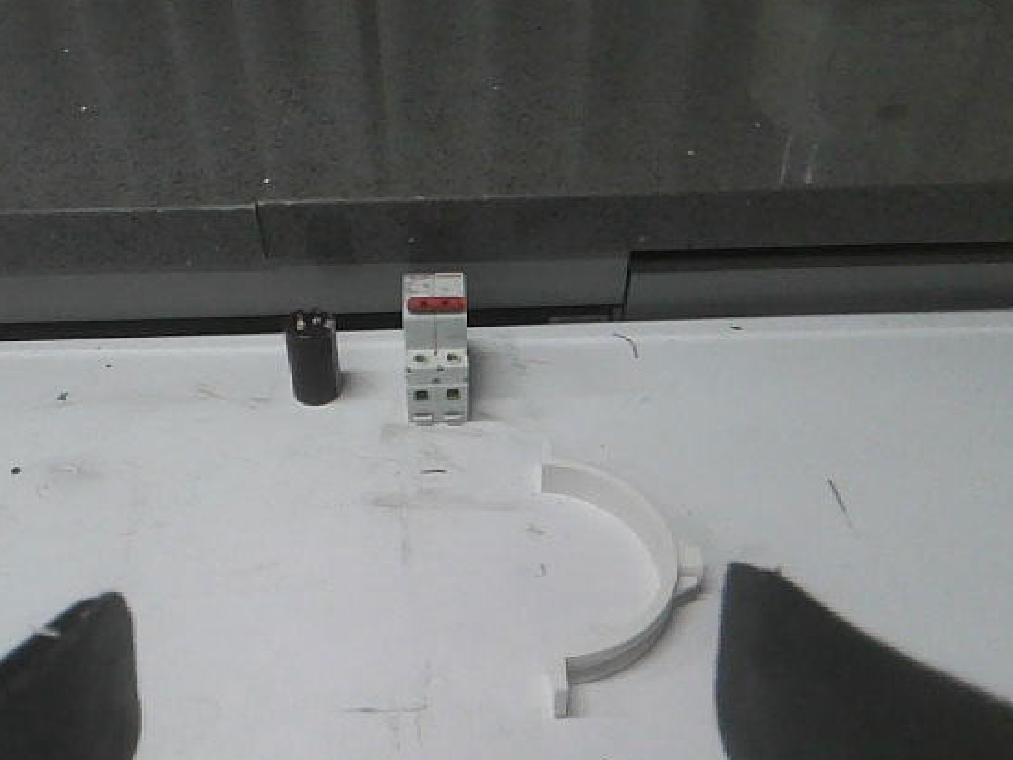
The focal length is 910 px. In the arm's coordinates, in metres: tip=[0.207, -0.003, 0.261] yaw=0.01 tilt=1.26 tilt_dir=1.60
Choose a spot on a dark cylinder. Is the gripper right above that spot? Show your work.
Dark cylinder: pixel (309, 329)
Spot straight below the gripper: below the picture
Error right in the picture ≈ -0.076 m
Error up in the picture ≈ 0.358 m
Picture right, in the arm's axes = (cos(yaw), sin(yaw)) = (cos(0.01), sin(0.01)) = (1.000, 0.010)
Picture up, in the arm's axes = (-sin(yaw), cos(yaw)) = (-0.010, 1.000)
Move = error right × picture right + error up × picture up = -0.076 × (1.000, 0.010) + 0.358 × (-0.010, 1.000) = (-0.080, 0.357) m
Goal = tip + move = (0.207, -0.003) + (-0.080, 0.357) = (0.127, 0.354) m
Length of the move = √((-0.080)² + 0.357²) = 0.366 m
Lined up (within 0.02 m)? 0.366 ≥ 0.02, so no
